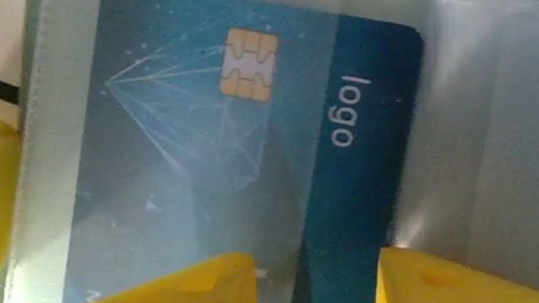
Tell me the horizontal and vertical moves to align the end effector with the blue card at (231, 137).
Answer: left by 1.4 cm / up by 1.8 cm
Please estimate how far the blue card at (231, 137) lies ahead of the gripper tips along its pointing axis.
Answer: 1.5 cm
